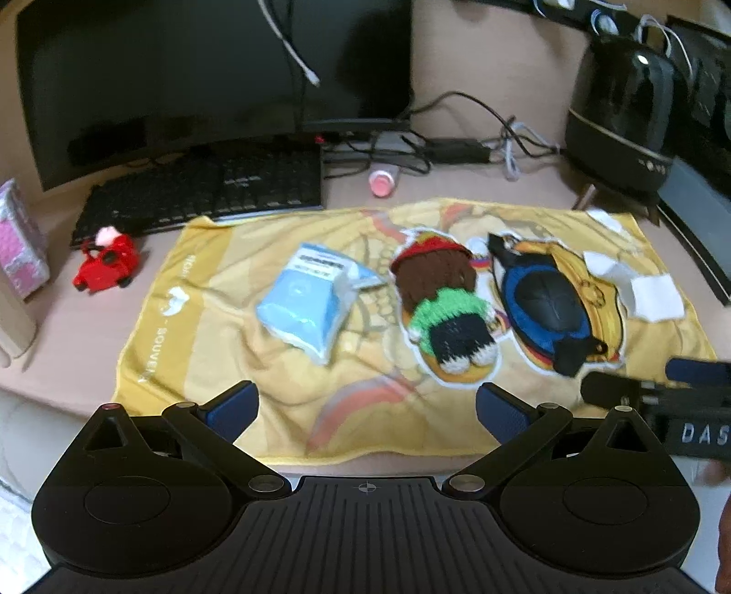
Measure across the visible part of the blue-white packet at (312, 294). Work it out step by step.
True size ≈ 7.0 cm
Opposite edges: (280, 272), (345, 318)
Size in pixels = √((345 − 280)² + (318 − 272)²) = 80 px
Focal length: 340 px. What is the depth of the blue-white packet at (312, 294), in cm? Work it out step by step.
Depth = focal length × true size / size in pixels = 340 × 7.0 / 80 = 29.8 cm
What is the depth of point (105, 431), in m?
0.07
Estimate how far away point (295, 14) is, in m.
0.32
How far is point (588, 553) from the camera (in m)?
0.04
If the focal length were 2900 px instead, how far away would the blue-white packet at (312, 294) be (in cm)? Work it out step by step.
Depth = focal length × true size / size in pixels = 2900 × 7.0 / 80 = 253.8 cm
